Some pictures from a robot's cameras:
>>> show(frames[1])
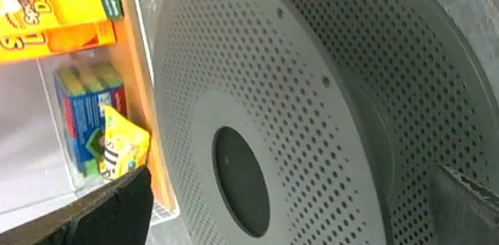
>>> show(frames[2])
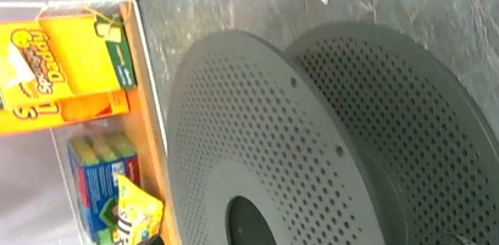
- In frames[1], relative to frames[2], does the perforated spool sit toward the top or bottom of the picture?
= top
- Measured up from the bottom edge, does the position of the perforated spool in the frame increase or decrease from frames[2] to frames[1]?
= increase
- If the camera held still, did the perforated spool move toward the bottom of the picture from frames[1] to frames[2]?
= yes
